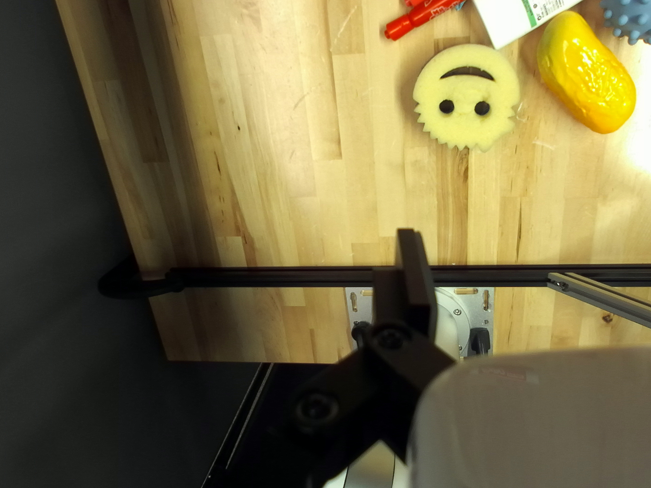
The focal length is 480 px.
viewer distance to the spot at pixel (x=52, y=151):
57 cm.
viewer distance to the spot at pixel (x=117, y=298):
67 cm.
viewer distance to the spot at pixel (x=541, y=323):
59 cm.
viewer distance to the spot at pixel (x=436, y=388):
8 cm.
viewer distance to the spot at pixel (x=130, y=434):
69 cm.
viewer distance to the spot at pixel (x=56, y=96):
57 cm.
